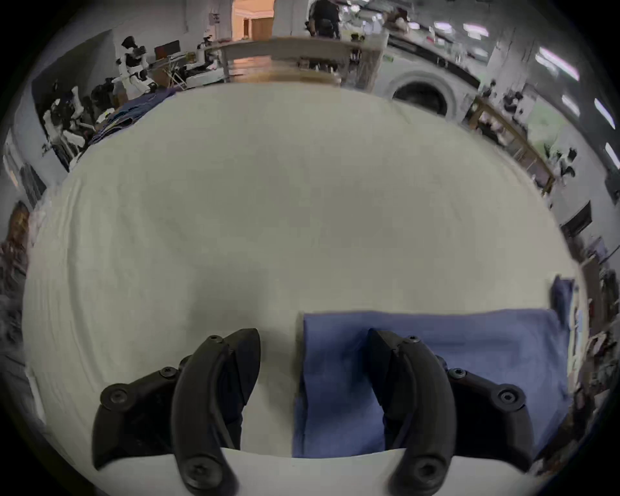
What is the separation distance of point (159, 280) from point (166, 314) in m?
0.029

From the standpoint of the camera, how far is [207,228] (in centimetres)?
13.6

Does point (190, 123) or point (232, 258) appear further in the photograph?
point (190, 123)

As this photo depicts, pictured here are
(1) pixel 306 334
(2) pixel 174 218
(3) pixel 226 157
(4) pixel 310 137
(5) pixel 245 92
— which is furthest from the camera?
(5) pixel 245 92

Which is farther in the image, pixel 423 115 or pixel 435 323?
pixel 423 115

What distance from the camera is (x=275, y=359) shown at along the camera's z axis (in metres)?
0.100

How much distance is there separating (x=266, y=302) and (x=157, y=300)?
90mm

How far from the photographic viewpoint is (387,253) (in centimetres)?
13.7

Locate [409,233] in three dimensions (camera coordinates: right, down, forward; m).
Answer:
(0.088, -0.013, 0.149)

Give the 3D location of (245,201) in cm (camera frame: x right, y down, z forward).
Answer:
(-5.7, -4.1, 15.0)

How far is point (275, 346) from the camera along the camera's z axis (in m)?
0.104

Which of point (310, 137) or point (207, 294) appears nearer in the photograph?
point (207, 294)

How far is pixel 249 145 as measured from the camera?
19.1 centimetres

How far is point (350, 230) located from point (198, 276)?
0.122 metres

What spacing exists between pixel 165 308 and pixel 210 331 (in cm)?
4.3

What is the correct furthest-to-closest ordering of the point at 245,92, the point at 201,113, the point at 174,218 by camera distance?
1. the point at 245,92
2. the point at 201,113
3. the point at 174,218

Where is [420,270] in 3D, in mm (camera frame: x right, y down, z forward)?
(90, 18, 133)

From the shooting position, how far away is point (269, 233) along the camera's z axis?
13.7 centimetres

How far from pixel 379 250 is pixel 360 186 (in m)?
0.071

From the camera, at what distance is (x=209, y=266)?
0.400ft

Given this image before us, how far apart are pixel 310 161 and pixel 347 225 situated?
3.44 inches

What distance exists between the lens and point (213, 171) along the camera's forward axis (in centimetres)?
16.7

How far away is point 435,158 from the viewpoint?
8.91 inches
